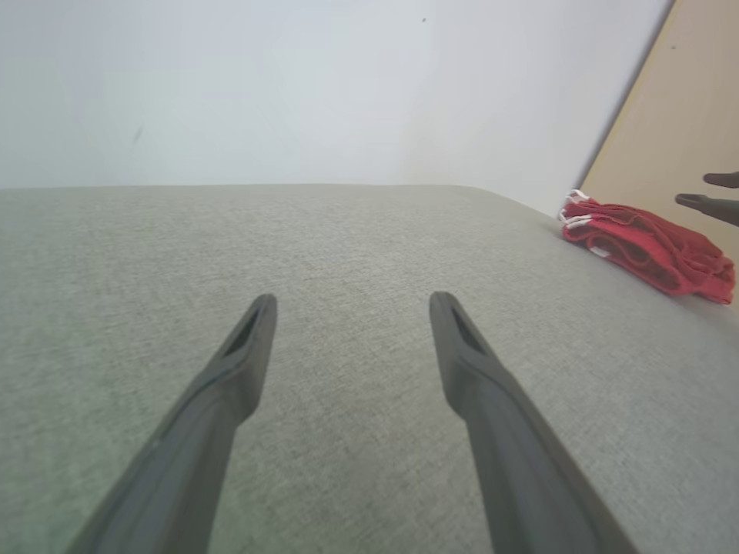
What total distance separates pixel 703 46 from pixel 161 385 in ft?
4.493

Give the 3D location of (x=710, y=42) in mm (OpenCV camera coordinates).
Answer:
(846, -582, 927)

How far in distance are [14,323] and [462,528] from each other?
0.158 m

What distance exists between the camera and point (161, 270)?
0.163 m

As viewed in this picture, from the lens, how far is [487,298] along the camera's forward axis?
0.227 meters

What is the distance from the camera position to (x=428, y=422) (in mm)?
133

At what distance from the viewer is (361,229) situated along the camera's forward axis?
274 millimetres

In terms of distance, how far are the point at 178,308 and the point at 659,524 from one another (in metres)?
0.196

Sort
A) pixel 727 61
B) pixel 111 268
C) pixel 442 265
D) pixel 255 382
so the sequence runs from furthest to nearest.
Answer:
pixel 727 61 > pixel 442 265 > pixel 111 268 > pixel 255 382

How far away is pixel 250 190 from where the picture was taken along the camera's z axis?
12.53 inches

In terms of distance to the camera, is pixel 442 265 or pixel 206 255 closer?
pixel 206 255

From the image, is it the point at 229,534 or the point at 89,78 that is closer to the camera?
the point at 229,534

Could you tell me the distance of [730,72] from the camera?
90.1 centimetres

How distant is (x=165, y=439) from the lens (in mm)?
58

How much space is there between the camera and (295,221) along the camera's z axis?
25.8cm

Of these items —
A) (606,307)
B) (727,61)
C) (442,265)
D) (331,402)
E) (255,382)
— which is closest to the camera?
(255,382)

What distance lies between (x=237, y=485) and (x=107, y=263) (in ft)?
0.394

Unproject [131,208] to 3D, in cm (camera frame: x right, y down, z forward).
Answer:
(-14.7, -4.3, 22.0)

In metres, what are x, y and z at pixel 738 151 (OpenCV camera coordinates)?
(0.893, -0.305, 0.907)

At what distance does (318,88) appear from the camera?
1.692 ft

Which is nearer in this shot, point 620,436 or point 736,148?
point 620,436

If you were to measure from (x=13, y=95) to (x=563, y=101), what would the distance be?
1.023 m

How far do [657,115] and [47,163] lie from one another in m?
1.323
